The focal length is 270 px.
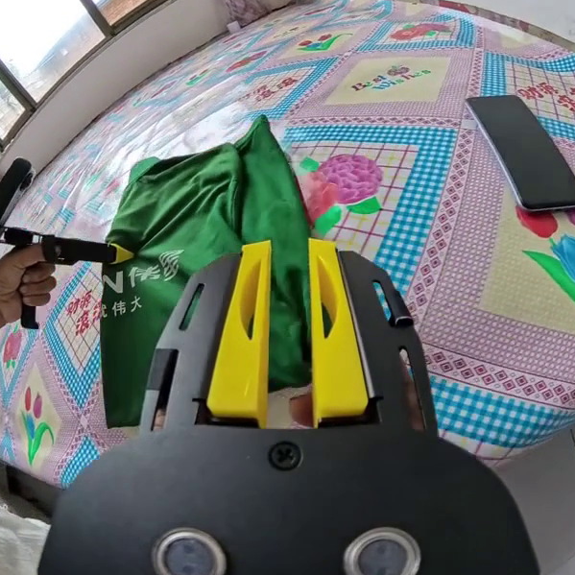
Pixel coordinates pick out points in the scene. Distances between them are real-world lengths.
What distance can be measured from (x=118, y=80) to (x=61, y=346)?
1.654 meters

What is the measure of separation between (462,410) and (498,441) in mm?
34

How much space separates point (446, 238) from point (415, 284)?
0.046 meters

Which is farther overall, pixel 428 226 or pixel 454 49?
pixel 454 49

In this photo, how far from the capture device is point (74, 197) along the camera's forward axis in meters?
0.631

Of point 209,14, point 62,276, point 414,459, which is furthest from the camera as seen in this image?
point 209,14

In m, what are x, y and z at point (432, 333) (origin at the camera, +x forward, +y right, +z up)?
(0.167, 0.097, -0.033)

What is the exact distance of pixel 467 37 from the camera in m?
0.275

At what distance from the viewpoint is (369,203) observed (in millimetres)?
225

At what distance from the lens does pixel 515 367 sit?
13.4 cm

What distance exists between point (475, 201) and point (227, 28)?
1.536 metres

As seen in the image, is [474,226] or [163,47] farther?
[163,47]

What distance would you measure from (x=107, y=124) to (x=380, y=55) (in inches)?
49.79

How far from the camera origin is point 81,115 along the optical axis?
3.955 ft

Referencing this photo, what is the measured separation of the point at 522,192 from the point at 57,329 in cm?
62.0

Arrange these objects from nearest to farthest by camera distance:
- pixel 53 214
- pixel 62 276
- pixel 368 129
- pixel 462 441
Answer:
pixel 462 441 → pixel 368 129 → pixel 62 276 → pixel 53 214

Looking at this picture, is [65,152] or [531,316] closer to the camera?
[531,316]

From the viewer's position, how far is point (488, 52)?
242 millimetres

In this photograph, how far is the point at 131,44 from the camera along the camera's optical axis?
959 millimetres

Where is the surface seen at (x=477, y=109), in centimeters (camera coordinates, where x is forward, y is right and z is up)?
(20.0, 20.2, 18.0)

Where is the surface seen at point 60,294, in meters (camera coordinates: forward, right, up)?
(0.394, -0.410, -0.026)

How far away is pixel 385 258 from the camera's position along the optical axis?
0.200 metres

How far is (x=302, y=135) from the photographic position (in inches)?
11.90
